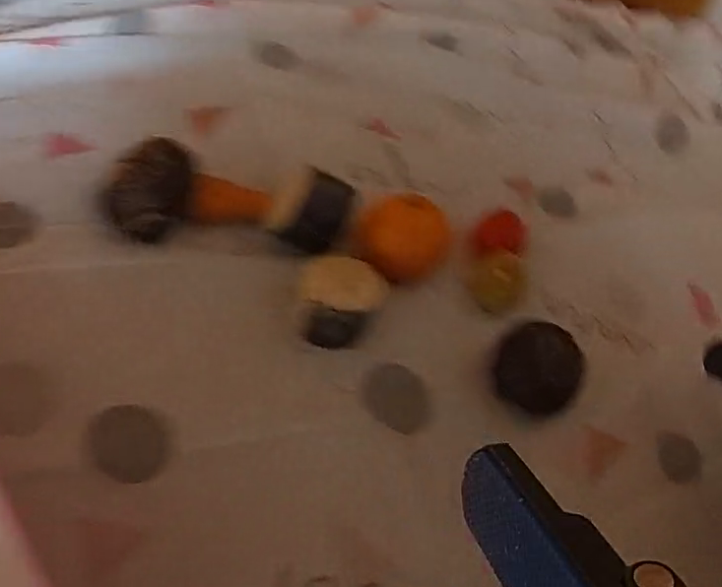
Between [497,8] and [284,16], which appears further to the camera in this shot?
[497,8]

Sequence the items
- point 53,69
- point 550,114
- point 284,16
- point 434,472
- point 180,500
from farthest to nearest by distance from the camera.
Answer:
point 550,114
point 284,16
point 53,69
point 434,472
point 180,500

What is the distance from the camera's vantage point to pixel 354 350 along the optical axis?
0.245 meters

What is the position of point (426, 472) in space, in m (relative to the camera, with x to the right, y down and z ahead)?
(0.026, 0.065, 0.217)

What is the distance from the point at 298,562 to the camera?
0.181 metres

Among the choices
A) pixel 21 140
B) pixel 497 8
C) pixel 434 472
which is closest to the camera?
pixel 434 472

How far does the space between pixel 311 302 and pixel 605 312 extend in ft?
0.558

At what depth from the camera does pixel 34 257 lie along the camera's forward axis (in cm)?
22.5

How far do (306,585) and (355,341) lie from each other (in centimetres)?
10.1

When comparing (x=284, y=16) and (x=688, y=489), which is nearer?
(x=688, y=489)

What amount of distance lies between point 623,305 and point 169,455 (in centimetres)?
24.8

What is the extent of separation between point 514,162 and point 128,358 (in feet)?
0.884

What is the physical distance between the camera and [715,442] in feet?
0.874

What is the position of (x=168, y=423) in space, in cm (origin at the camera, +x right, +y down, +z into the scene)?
(-6.5, 4.6, 19.9)

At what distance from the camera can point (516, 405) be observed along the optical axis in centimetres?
24.5

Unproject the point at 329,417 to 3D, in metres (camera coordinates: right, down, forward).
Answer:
(-0.011, 0.045, 0.221)

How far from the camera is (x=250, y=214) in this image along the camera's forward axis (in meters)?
0.270

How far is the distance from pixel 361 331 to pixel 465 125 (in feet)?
0.665

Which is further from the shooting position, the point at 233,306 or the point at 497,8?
the point at 497,8

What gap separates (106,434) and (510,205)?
0.250m

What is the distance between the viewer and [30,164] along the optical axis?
0.258 meters

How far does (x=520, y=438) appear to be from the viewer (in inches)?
9.36

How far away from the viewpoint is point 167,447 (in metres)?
0.193
